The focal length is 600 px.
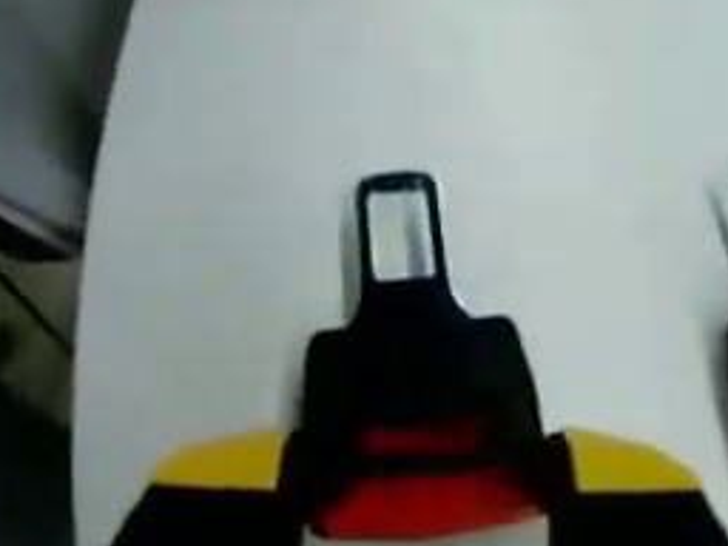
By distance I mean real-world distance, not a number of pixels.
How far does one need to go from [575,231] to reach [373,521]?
93mm

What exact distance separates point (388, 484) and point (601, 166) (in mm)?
110

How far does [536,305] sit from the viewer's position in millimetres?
151

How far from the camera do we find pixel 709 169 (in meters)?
0.163

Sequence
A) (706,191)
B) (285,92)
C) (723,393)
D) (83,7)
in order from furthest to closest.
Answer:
(83,7) → (285,92) → (706,191) → (723,393)

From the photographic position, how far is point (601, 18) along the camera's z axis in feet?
0.620

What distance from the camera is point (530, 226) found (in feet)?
0.523

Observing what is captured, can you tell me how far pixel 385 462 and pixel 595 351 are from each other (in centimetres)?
6.4

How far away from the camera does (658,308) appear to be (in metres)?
0.148

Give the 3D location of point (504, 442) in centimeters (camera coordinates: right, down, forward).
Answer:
(2.8, 3.5, 11.7)

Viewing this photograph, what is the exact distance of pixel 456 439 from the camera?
0.116m

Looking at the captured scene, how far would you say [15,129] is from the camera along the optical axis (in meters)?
0.162

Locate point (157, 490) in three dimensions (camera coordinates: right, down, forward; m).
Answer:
(-0.033, 0.035, 0.088)

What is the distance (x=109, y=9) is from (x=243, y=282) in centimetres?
15.9

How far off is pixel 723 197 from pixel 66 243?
0.206 meters

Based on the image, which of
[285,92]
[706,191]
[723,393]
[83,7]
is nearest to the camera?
[723,393]

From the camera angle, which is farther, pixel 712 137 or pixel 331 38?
pixel 331 38

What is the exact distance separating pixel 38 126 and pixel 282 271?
9.7 centimetres

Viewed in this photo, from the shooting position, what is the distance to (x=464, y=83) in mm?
180

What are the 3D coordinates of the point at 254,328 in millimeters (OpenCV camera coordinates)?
(-28, 15, 153)

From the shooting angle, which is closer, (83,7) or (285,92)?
(285,92)

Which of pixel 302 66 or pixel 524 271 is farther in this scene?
pixel 302 66

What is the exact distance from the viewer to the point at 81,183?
18.3cm
